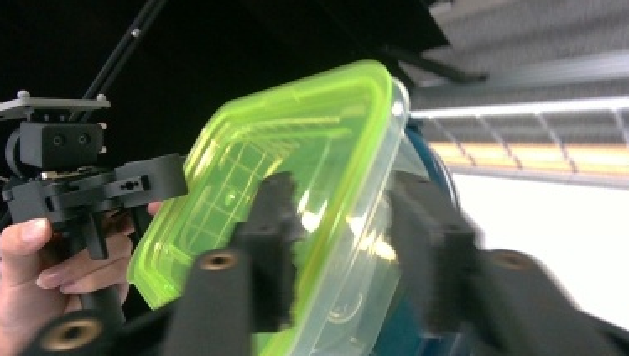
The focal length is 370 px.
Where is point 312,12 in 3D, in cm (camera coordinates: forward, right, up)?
(140.2, -0.6, 63.5)

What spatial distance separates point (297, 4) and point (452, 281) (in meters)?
1.46

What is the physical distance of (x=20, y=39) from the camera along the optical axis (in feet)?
3.13

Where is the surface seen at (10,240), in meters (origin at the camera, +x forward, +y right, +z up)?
(0.208, -0.176, -0.037)

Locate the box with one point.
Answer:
[292,138]

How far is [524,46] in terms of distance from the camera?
1308 millimetres

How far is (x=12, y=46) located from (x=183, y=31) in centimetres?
44.9

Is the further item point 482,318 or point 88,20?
point 88,20

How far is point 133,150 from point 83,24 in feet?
1.23

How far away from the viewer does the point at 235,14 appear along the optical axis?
125.8 centimetres

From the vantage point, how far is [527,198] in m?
0.19

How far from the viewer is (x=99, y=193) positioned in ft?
0.68

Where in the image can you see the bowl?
[401,340]

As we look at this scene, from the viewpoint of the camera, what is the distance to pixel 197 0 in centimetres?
116.9

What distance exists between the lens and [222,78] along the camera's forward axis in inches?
49.79

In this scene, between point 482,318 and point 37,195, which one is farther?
point 37,195

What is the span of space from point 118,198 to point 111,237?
0.153ft

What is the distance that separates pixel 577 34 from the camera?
46.55 inches

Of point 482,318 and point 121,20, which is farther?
point 121,20
